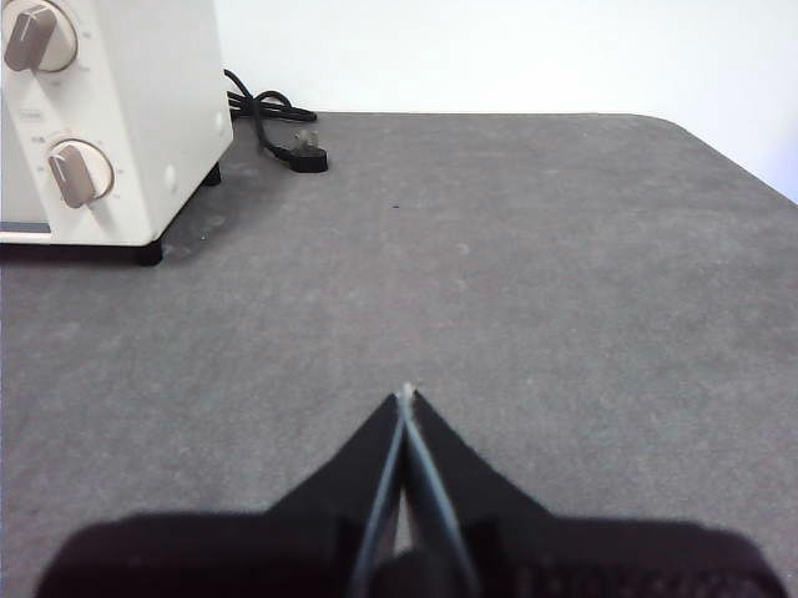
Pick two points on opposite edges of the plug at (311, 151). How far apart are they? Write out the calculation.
Actual size ≈ 3.6 cm
Edges: (289, 151), (326, 151)
Size in the image = 326 - 289 = 37 px
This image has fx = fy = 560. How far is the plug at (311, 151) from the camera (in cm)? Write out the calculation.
Distance = focal length · actual size / size in the image = 560 · 3.6 / 37 = 54.5 cm
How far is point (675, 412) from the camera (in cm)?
29.8
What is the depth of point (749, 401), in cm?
30.8
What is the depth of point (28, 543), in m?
0.221
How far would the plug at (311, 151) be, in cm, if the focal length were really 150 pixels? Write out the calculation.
Distance = focal length · actual size / size in the image = 150 · 3.6 / 37 = 14.6 cm
